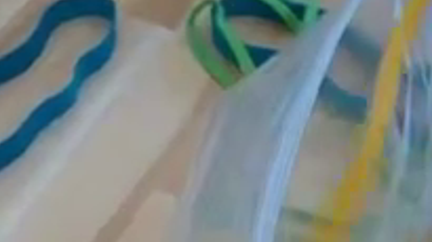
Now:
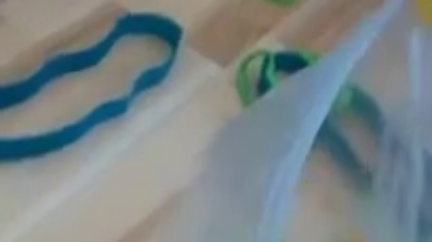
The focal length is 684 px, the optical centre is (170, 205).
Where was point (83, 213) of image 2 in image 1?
[45, 225]
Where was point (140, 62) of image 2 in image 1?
[77, 48]
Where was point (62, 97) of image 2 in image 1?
[0, 108]
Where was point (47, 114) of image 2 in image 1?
out of view
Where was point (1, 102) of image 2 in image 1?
out of view
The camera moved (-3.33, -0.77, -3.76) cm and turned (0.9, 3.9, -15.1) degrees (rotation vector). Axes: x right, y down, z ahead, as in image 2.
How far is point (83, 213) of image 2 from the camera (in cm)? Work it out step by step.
Match in image 1: (45, 225)
Lens distortion: small
With the camera's turn undone = (45, 225) rotated by (-0.9, -3.9, 15.1) degrees = (-6, 196)
Shift in x = -6 - 83 = -89 px
Pixels from centre = -6 - 170 = -176 px
Depth = (focal length × move right - pixels from centre × move ahead) / shift = (684 × (-3.33) - (-176) × (-3.76)) / (-89) = (-2277.72 - 661.76) / (-89) = -2939.48 / (-89) = 33.0 cm
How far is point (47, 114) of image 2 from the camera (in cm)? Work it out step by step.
Match in image 1: out of view, so can't triangulate
Depth by eye ≈ 37.0 cm
